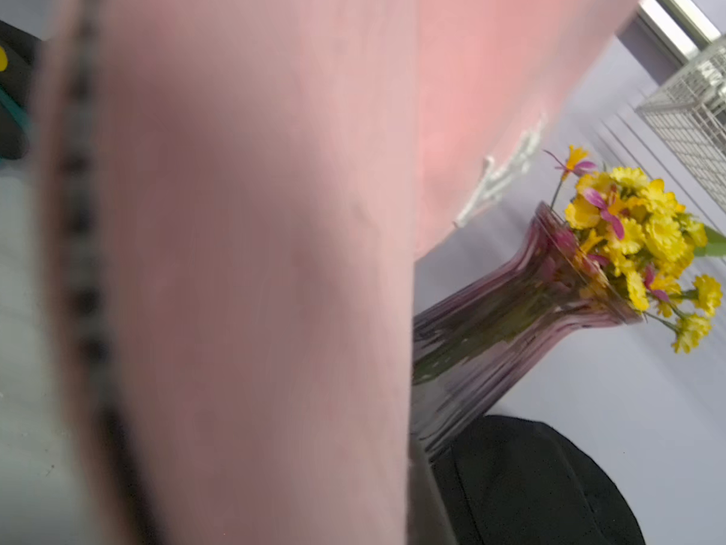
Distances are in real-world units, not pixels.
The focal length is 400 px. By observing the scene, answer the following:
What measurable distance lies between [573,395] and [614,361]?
58mm

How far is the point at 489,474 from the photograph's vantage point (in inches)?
14.20

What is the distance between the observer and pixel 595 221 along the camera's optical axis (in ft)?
0.82

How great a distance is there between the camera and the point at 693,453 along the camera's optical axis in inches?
17.39

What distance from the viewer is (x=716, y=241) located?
0.27 m

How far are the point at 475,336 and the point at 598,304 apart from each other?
85 mm

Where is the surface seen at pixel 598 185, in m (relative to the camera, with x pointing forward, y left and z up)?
(0.253, -0.154, 0.054)

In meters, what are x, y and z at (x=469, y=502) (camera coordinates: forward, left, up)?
(0.358, -0.092, -0.180)

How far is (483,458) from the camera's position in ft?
1.22

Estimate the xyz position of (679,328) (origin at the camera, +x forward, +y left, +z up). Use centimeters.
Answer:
(24.7, -19.8, -3.2)

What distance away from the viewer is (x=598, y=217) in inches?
9.75

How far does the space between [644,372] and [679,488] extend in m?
0.13

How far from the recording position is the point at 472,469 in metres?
0.37

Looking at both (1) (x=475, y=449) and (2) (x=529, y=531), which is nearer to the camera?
(2) (x=529, y=531)

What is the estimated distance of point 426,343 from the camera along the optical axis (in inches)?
12.52

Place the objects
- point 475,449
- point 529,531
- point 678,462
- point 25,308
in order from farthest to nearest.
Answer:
point 678,462
point 475,449
point 529,531
point 25,308

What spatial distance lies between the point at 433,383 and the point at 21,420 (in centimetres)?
24.4

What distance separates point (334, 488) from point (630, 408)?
47.5 centimetres

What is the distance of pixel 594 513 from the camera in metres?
0.36

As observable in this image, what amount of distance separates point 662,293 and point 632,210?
51 millimetres

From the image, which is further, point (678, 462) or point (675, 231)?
point (678, 462)

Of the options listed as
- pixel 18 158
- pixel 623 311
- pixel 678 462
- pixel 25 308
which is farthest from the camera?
pixel 678 462
